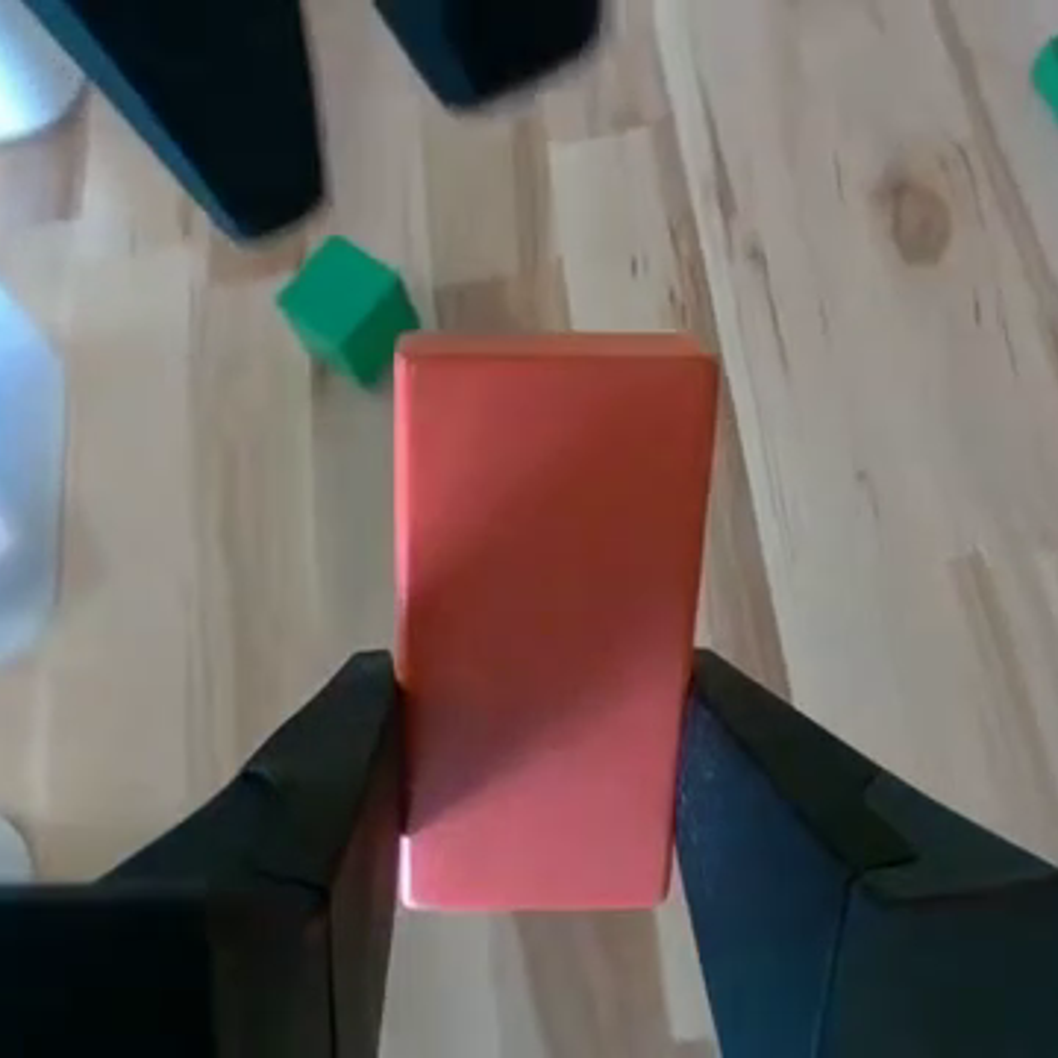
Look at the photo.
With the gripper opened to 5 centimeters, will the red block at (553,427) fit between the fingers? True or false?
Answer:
True
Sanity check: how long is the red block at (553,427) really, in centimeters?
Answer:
6.1 centimeters
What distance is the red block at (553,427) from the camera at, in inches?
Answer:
3.5 inches
